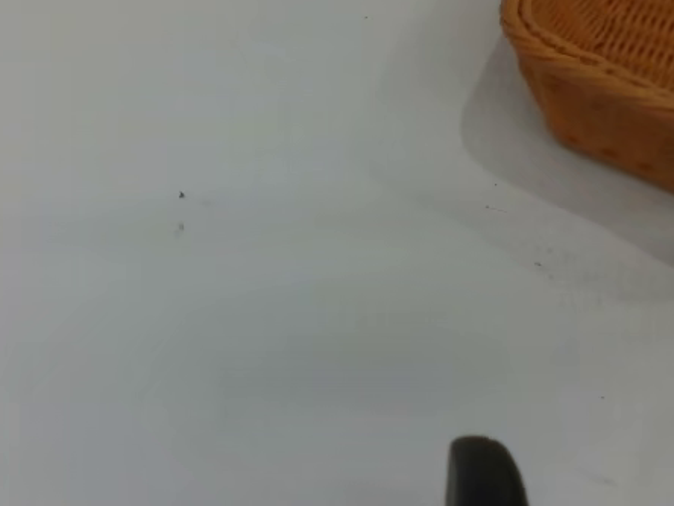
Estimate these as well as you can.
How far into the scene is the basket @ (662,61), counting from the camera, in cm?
52.9
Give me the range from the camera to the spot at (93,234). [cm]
49.6
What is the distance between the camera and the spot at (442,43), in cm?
55.1
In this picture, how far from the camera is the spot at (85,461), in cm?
43.6
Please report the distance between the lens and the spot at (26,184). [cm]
51.3
